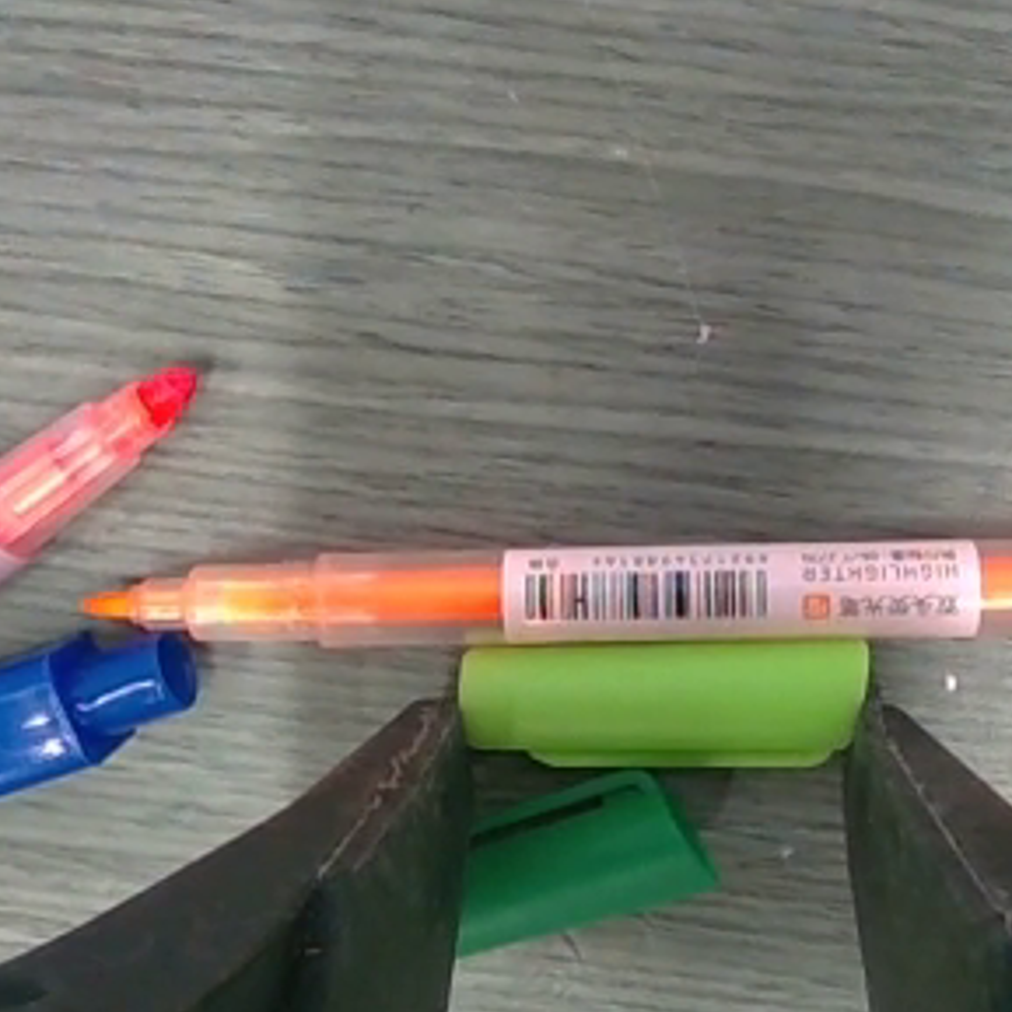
As the camera sees it, how much left or right, up or down, and forward or back does the blue cap at pixel (29,719) need to travel to get to the green cap at pixel (604,702)?
A. left: 2.3 in, then up: 0.1 in, then back: 0.0 in B. right: 2.3 in, then up: 0.1 in, then back: 0.0 in
-> B.
Can you confirm whether the green cap at pixel (604,702) is wider than 1 in?
A. Yes B. No
-> B.
